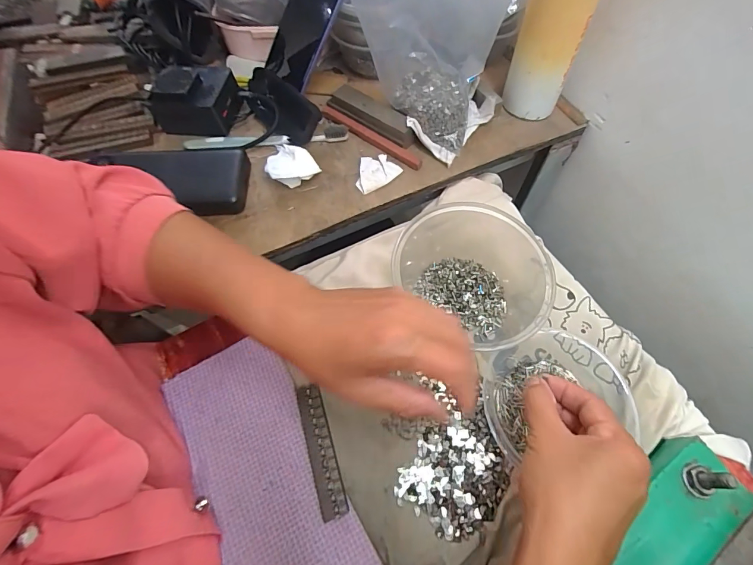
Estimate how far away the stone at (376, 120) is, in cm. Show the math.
Opposite edges: (332, 94), (414, 140)
True size ≈ 11.3 cm
Apparent size = √((414 - 332)² + (140 - 94)²) = 94 px
Focal length ≈ 380 px
Distance = focal length × true size / apparent size = 380 × 11.3 / 94 = 45.7 cm
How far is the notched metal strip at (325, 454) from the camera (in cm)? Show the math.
Opposite edges: (308, 384), (336, 518)
True size ≈ 11.2 cm
Apparent size = √((336 - 308)² + (518 - 384)²) = 137 px
Distance = focal length × true size / apparent size = 380 × 11.2 / 137 = 31.1 cm
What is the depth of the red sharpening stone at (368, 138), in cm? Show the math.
Opposite edges: (322, 107), (421, 166)
True size ≈ 13.7 cm
Apparent size = √((421 - 322)² + (166 - 107)²) = 115 px
Distance = focal length × true size / apparent size = 380 × 13.7 / 115 = 45.3 cm
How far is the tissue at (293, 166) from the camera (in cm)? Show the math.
Opposite edges: (270, 178), (309, 152)
True size ≈ 5.2 cm
Apparent size = √((309 - 270)² + (178 - 152)²) = 47 px
Distance = focal length × true size / apparent size = 380 × 5.2 / 47 = 42.0 cm
